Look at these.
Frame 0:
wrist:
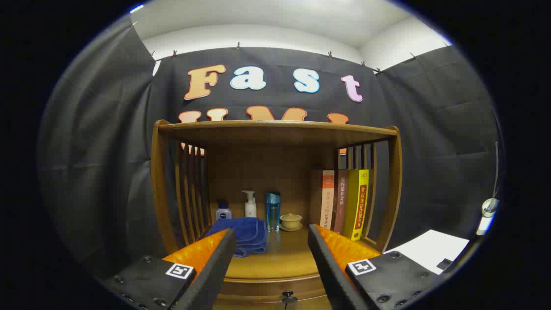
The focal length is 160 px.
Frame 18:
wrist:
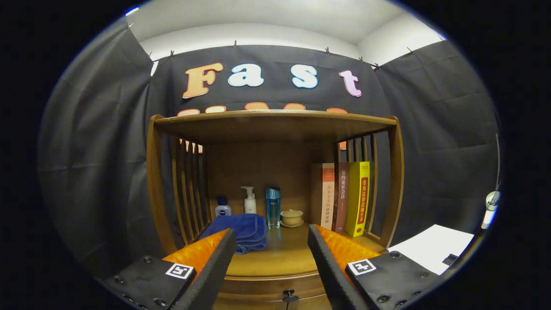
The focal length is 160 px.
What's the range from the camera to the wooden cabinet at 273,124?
Estimated at 36.5 centimeters.

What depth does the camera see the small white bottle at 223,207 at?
Roughly 55.5 centimeters from the viewpoint.

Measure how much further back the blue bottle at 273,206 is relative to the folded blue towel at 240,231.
Roughly 16.6 centimeters farther from the camera.

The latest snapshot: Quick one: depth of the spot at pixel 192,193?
Close to 43.9 centimeters.

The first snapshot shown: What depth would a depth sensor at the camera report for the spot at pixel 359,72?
It's roughly 123.5 centimeters from the lens.

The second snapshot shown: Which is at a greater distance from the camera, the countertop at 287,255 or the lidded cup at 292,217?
The lidded cup is further away.

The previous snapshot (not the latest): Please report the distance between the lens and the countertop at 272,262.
Roughly 33.8 centimeters.

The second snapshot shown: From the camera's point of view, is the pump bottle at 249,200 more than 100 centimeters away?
Nope.

